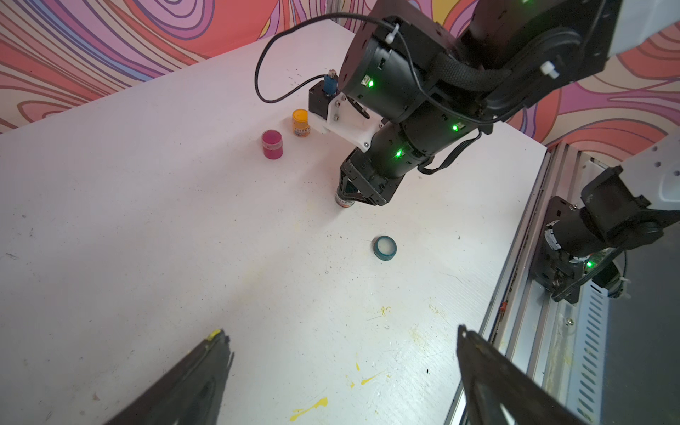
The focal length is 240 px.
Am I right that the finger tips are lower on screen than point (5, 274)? yes
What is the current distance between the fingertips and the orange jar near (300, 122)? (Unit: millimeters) 390
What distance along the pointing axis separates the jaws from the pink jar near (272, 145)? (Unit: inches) 12.9
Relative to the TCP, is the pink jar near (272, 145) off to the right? no
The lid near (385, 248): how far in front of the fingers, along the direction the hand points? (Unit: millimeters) 229
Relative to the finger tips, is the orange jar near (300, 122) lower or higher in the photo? higher
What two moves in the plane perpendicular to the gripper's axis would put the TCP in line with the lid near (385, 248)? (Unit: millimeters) right 66, down 122
